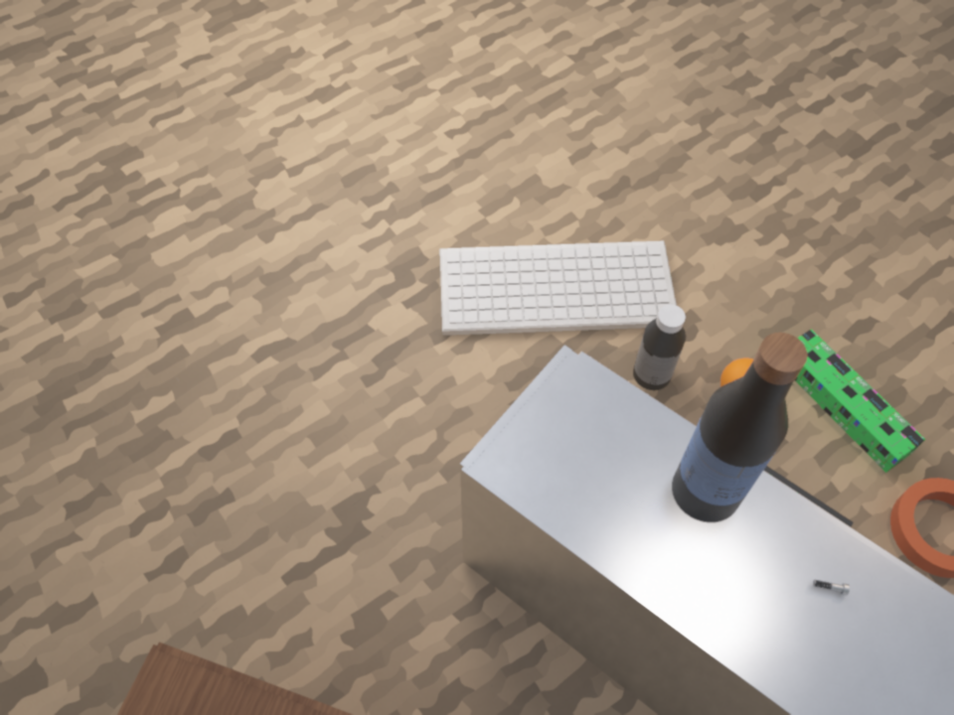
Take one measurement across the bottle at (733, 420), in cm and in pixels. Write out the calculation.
Real span ~ 5.8 cm
Opposite edges: (707, 403), (777, 449)
Span in the image = sqrt((777 - 707)**2 + (449 - 403)**2) = 84 px
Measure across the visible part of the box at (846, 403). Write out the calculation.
Real span ~ 5.8 cm
Opposite edges: (832, 418), (867, 383)
Span in the image = sqrt((867 - 832)**2 + (418 - 383)**2) = 49 px
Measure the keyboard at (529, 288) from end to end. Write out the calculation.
Real span ~ 29.9 cm
Opposite edges: (442, 292), (672, 283)
Span in the image = sqrt((672 - 442)**2 + (292 - 283)**2) = 230 px
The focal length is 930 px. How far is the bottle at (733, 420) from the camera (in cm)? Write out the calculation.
Distance from the camera = focal length * real span / span in the image = 930 * 5.8 / 84 = 64.2 cm
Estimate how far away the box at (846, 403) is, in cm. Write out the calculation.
Distance from the camera = focal length * real span / span in the image = 930 * 5.8 / 49 = 110.1 cm
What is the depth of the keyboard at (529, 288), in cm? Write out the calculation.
Distance from the camera = focal length * real span / span in the image = 930 * 29.9 / 230 = 120.9 cm
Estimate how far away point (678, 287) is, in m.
1.216
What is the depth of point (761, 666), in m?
0.722
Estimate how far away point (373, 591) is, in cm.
100.9
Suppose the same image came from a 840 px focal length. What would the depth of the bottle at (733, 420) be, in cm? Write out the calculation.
Distance from the camera = focal length * real span / span in the image = 840 * 5.8 / 84 = 58.0 cm
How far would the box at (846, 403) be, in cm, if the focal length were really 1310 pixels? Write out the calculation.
Distance from the camera = focal length * real span / span in the image = 1310 * 5.8 / 49 = 155.1 cm
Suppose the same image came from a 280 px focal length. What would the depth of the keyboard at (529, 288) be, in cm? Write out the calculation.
Distance from the camera = focal length * real span / span in the image = 280 * 29.9 / 230 = 36.4 cm
